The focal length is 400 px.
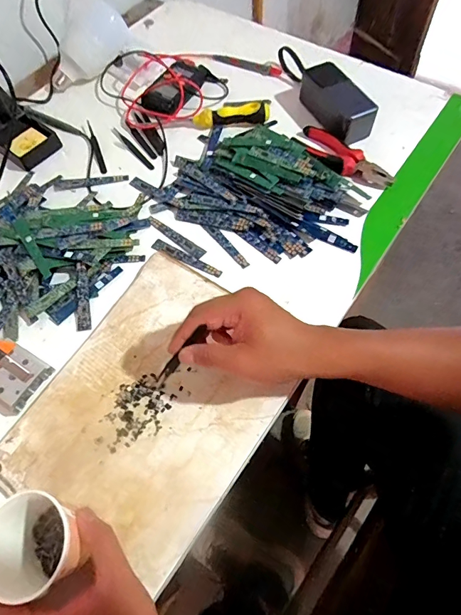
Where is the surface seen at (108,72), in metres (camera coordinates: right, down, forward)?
(-0.210, -0.403, 0.685)

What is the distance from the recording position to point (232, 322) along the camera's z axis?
1.156ft

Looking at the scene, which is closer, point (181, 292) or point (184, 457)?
point (184, 457)

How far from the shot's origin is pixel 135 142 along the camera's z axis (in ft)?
1.99

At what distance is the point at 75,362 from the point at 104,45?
0.55 metres

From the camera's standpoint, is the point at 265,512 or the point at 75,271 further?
the point at 265,512

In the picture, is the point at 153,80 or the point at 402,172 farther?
the point at 402,172

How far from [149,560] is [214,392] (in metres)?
0.16

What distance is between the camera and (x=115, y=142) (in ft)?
2.00

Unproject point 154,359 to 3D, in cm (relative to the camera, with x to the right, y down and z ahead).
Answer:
(-8.3, 5.6, 43.3)

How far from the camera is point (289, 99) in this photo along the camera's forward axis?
2.122ft

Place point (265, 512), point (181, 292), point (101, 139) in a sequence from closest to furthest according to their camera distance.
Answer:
1. point (181, 292)
2. point (101, 139)
3. point (265, 512)

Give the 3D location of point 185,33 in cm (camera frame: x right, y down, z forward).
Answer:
(-8.4, -51.3, 74.5)

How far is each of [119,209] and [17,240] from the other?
13.3cm

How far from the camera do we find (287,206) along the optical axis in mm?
517

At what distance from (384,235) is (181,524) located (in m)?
0.74

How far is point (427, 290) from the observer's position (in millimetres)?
1226

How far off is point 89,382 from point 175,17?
71.6cm

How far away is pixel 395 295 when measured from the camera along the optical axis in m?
1.22

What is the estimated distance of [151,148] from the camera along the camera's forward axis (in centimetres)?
60.0

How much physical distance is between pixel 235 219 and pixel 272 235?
53 mm

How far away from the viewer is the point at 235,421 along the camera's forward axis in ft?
1.32

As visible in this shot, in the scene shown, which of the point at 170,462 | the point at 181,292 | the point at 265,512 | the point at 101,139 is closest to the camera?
the point at 170,462
